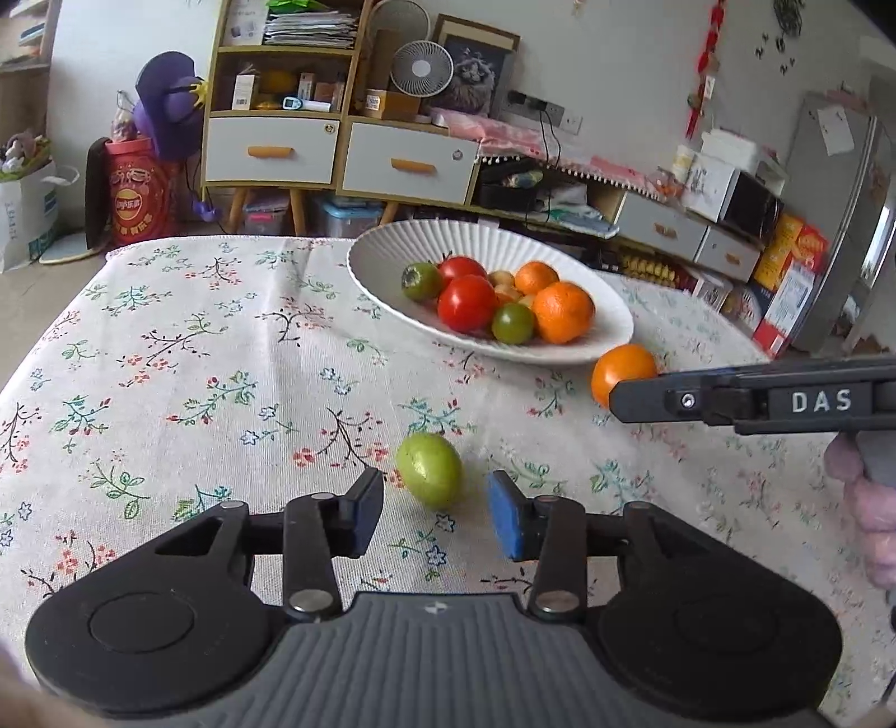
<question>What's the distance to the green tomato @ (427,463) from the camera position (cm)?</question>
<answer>17.1 cm</answer>
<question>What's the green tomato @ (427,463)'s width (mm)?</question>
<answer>33 mm</answer>
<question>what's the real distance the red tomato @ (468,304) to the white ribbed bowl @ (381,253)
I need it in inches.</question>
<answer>3.9 in</answer>
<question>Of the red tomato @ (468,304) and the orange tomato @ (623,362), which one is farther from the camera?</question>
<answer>The red tomato</answer>
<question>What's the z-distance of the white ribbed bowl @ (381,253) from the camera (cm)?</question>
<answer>30.5 cm</answer>
